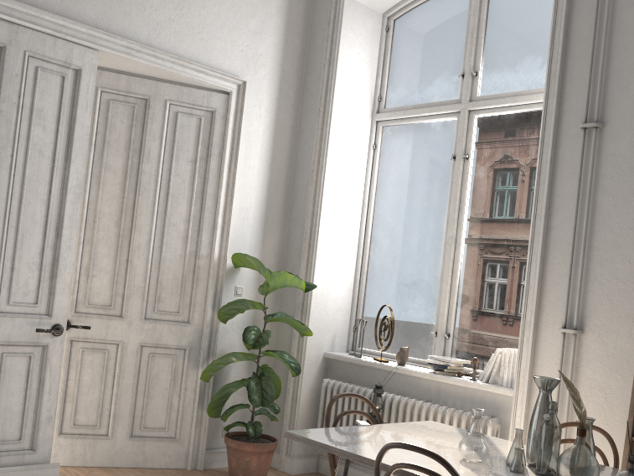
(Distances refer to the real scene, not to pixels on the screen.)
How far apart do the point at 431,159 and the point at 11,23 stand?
3.07 meters

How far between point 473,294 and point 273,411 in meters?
1.64

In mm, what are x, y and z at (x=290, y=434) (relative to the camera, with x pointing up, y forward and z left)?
(-883, 3310, 121)

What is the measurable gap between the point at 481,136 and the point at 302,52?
5.41 ft

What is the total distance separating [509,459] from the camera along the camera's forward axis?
3149 millimetres

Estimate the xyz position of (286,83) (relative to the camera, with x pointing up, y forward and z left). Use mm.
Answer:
(1229, 5955, 249)

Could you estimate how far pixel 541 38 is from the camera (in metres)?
5.18

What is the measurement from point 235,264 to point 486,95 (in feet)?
7.19

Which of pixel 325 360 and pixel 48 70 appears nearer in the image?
pixel 48 70

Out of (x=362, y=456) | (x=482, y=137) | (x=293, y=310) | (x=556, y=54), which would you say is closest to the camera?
(x=362, y=456)

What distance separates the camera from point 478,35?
553 centimetres

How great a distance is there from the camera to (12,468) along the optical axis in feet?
14.6

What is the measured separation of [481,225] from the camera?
5.32m

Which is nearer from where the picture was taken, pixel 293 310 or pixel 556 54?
pixel 556 54

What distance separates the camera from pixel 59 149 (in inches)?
184

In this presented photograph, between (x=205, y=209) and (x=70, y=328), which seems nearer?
(x=70, y=328)

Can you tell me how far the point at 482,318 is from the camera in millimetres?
5216

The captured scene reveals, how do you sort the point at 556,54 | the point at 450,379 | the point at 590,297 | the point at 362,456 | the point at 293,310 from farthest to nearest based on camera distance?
the point at 293,310 → the point at 450,379 → the point at 556,54 → the point at 590,297 → the point at 362,456

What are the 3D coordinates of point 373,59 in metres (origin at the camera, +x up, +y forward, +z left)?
(1.46, 6.13, -0.46)

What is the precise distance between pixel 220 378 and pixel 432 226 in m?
1.97

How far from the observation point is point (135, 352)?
5.27m

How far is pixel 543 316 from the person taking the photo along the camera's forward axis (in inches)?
171

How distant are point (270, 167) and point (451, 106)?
4.77ft
